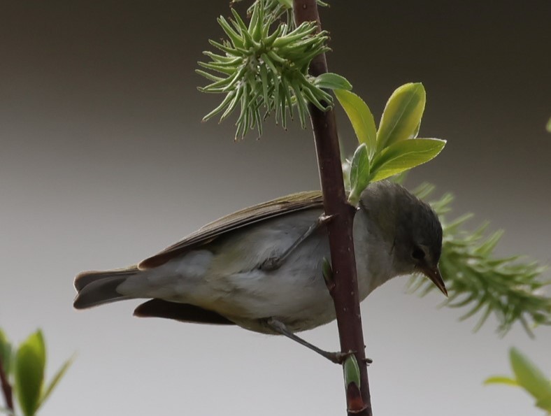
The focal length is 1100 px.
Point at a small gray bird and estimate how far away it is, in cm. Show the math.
Position in the image: (275, 262)
Edge pixels: (74, 304), (440, 228)
Span in the image = √((440 - 74)² + (304 - 228)²) = 374 px
True span ≈ 10.8 cm
Distance = focal length × true span / span in the image = 1100 × 10.8 / 374 = 31.8 cm
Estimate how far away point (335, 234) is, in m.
0.203
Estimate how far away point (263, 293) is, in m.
0.307
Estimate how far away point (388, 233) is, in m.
0.333
